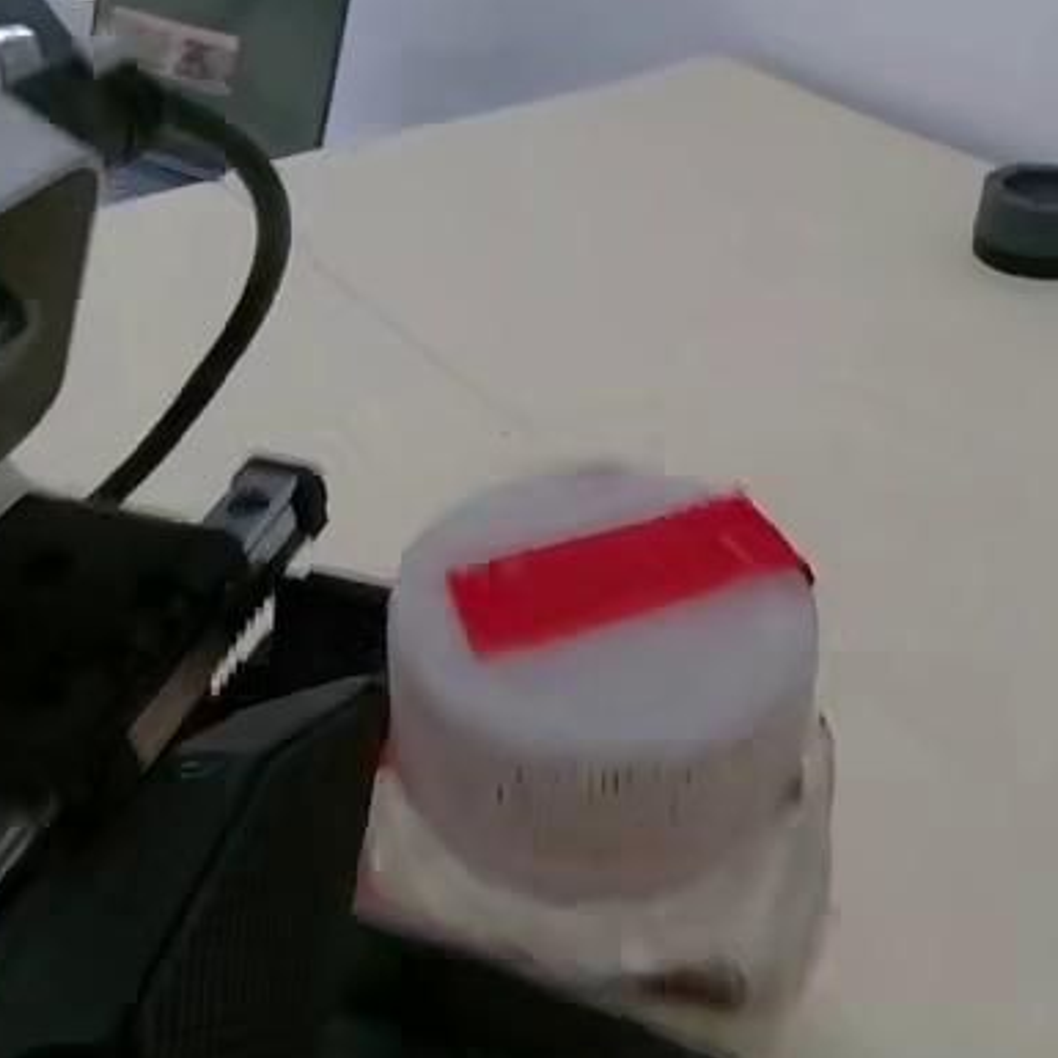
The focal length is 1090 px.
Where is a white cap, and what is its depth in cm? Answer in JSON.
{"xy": [594, 765], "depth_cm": 9.5}
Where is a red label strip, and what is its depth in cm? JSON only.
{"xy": [539, 594], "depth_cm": 10.6}
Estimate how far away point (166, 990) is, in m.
0.060
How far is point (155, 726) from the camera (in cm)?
13.1
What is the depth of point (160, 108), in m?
0.134
